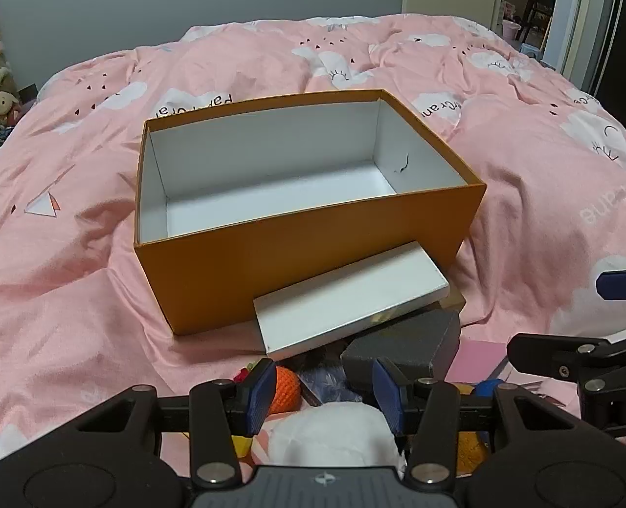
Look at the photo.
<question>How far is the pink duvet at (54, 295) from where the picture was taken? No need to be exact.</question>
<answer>10 inches</answer>
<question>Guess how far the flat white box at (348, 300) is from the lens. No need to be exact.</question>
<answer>11 inches</answer>
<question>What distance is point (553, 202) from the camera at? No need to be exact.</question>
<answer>12 inches</answer>
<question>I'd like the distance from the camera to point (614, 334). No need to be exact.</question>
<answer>10 inches</answer>
